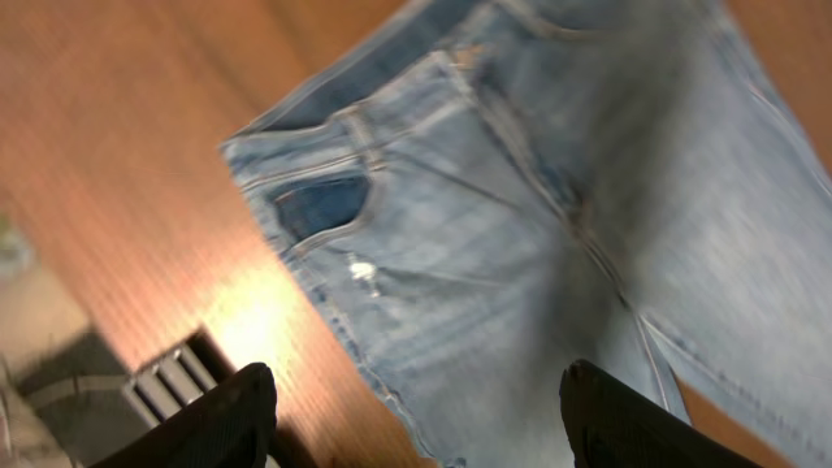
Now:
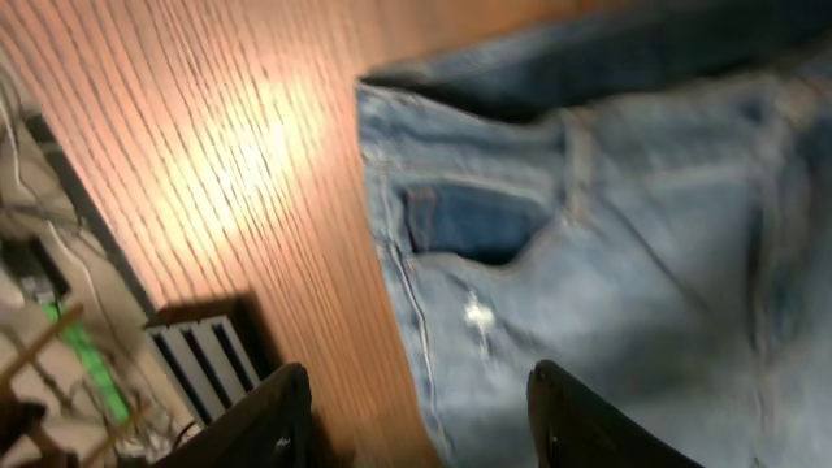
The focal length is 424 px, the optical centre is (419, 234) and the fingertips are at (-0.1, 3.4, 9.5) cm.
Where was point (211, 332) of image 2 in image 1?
[175, 363]
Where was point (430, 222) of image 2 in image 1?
[300, 215]
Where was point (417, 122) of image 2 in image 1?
[260, 149]
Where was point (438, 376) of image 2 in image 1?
[355, 332]
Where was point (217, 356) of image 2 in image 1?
[185, 383]
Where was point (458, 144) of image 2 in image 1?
[289, 152]
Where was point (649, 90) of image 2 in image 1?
[382, 84]
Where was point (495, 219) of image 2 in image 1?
[340, 198]
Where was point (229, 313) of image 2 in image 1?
[186, 342]
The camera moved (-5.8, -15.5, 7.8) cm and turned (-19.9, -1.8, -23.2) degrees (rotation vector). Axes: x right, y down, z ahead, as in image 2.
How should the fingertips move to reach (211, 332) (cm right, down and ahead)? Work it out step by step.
In image 1: (175, 363)
Lens distortion: small
With the camera's turn undone = (175, 363) rotated by (19.9, 1.8, 23.2) degrees = (192, 114)
Shift in y = 114 - 332 = -218 px
Pixels from centre = 114 - 234 = -120 px
Depth = (focal length × move down - pixels from centre × move ahead) / shift = (424 × (-15.5) - (-120) × 7.8) / (-218) = (-6572 - (-936)) / (-218) = -5636 / (-218) = 25.9 cm
Right of the camera = (x - centre x) × depth / focal length = (211 - 419) × 25.9 / 424 = -12.7 cm
Down from the camera = (y - centre y) × depth / focal length = (332 - 234) × 25.9 / 424 = 6.0 cm
Offset = (right, down, depth) - fingertips = (-12.7, 6.0, 25.9) - (-0.1, 3.4, 9.5) = (-12.6, 2.6, 16.4) cm
Between the fingers? no
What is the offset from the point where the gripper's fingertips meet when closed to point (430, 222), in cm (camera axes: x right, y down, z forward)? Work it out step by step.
In image 1: (300, 215)
Lens distortion: small
With the camera's turn undone = (300, 215) rotated by (19.9, 1.8, 23.2) degrees = (353, 15)
Shift in y = 15 - 222 = -207 px
Pixels from centre = 15 - 234 = -219 px
Depth = (focal length × move down - pixels from centre × move ahead) / shift = (424 × (-15.5) - (-219) × 7.8) / (-207) = (-6572 - (-1708.2)) / (-207) = -4863.8 / (-207) = 23.5 cm
Right of the camera = (x - centre x) × depth / focal length = (430 - 419) × 23.5 / 424 = 0.6 cm
Down from the camera = (y - centre y) × depth / focal length = (222 - 234) × 23.5 / 424 = -0.7 cm
Offset = (right, down, depth) - fingertips = (0.6, -0.7, 23.5) - (-0.1, 3.4, 9.5) = (0.7, -4.1, 14.0) cm
Between the fingers? no
